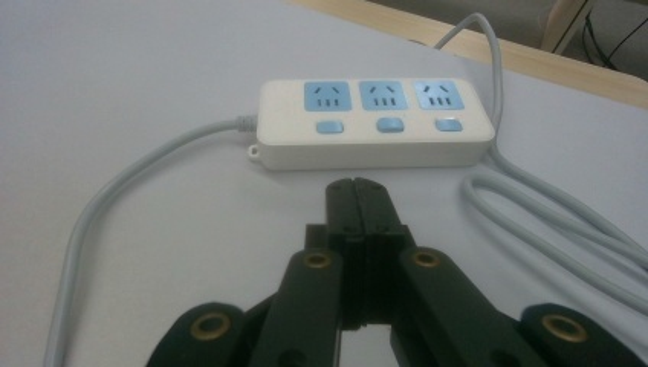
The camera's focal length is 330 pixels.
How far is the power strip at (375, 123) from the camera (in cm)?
23.2
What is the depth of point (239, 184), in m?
0.23
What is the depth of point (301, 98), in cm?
24.6
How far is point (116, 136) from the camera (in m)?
0.26
